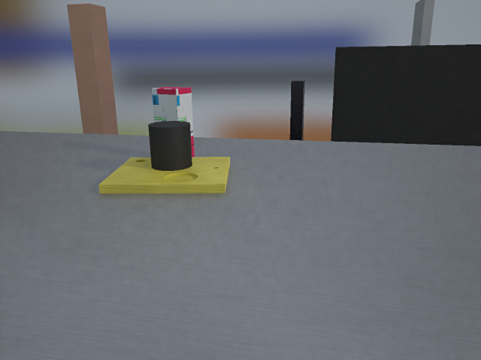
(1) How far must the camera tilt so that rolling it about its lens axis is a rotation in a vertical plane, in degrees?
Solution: 17°
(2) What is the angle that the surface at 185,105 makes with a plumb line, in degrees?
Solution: 0°
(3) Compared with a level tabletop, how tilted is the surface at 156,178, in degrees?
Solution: 0°
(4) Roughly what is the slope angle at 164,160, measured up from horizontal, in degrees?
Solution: 90°
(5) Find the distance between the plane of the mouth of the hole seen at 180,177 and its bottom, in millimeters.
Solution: 4 millimetres
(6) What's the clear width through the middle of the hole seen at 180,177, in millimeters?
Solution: 41 millimetres
